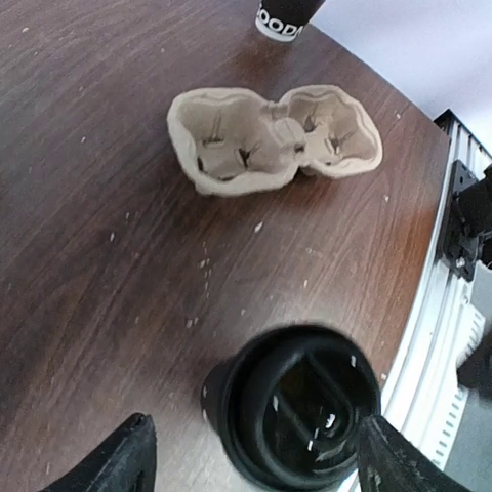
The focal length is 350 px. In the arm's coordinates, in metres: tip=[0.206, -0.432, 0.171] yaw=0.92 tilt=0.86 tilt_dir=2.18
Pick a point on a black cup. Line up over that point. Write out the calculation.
Black cup: at (287, 404)
Spot straight below the gripper: (218, 420)
Offset right in the picture ≈ 0.027 m
Offset up in the picture ≈ 0.007 m
Picture right, in the arm's axes = (cos(yaw), sin(yaw)) = (cos(0.92), sin(0.92)) = (0.606, 0.796)
Picture up, in the arm's axes = (-sin(yaw), cos(yaw)) = (-0.796, 0.606)
Move = offset right × picture right + offset up × picture up = 0.027 × (0.606, 0.796) + 0.007 × (-0.796, 0.606) = (0.011, 0.026) m
New position = tip + move = (0.206, -0.432) + (0.011, 0.026) = (0.217, -0.406) m
Length of the move = √(0.011² + 0.026²) = 0.028 m
Already lined up (within 0.02 m)? 0.028 ≥ 0.02, so no
